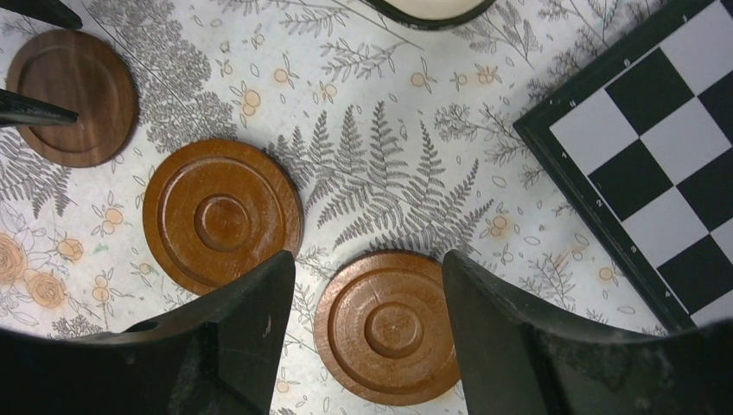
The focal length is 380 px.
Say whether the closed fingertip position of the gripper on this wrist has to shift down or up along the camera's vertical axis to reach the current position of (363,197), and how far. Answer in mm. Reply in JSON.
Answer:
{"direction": "up", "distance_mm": 28}

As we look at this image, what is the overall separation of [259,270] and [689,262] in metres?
0.250

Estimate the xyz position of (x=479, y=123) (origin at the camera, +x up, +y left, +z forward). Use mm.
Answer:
(56, -69, 237)

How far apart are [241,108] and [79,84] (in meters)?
0.109

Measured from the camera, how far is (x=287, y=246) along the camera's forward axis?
0.248 m

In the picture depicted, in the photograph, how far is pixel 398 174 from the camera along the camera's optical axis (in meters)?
0.246

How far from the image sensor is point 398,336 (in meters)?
0.256

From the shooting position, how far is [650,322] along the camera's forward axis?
24.9cm

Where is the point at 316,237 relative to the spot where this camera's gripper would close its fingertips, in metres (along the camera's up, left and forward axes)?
(0.001, 0.036, 0.107)

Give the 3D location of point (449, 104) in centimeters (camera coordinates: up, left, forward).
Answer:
(6.8, -5.0, 23.7)

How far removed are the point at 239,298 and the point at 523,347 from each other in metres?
0.066

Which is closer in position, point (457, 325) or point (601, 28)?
point (457, 325)

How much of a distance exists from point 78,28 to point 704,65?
0.374 m

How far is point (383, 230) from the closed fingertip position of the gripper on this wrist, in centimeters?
10.4

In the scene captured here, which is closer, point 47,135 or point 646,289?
point 646,289

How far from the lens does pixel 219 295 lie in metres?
0.096

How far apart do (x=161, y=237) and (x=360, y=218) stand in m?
0.137

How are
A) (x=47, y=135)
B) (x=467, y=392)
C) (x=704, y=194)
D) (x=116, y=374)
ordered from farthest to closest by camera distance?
1. (x=47, y=135)
2. (x=704, y=194)
3. (x=467, y=392)
4. (x=116, y=374)

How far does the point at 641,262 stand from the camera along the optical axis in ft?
0.733

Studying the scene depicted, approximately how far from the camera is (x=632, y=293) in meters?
0.247

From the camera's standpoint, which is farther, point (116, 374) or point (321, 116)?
point (321, 116)

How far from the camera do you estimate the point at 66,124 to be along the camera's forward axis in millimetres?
230

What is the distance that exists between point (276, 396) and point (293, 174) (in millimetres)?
166

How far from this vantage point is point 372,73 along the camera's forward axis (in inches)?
9.33

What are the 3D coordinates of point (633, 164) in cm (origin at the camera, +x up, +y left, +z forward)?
(2.7, -15.4, 21.6)

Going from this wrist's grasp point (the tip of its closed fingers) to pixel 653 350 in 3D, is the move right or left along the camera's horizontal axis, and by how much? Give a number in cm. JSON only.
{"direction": "right", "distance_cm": 3.3}

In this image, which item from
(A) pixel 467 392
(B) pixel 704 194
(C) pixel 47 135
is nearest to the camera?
(A) pixel 467 392
